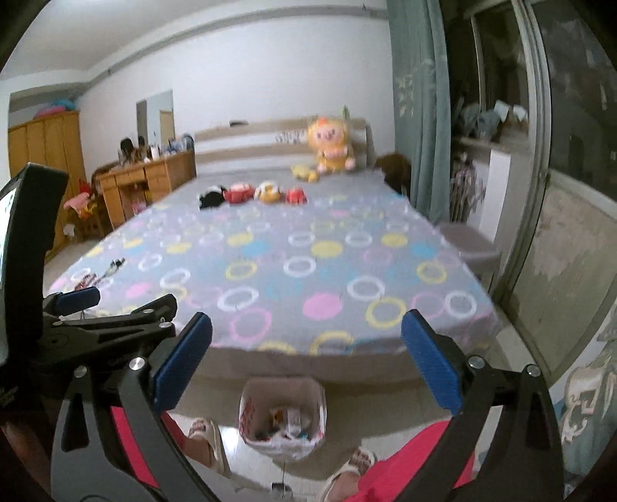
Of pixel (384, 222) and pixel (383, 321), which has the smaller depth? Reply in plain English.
Pixel (383, 321) is the nearer one.
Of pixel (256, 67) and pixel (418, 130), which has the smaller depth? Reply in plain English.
Pixel (418, 130) is the nearer one.
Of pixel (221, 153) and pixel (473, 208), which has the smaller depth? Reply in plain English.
Pixel (473, 208) is the nearer one.
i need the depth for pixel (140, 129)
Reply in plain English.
Roughly 2.1 m from the viewpoint.
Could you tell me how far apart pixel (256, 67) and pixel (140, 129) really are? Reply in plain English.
Straight line: 1.6 m.
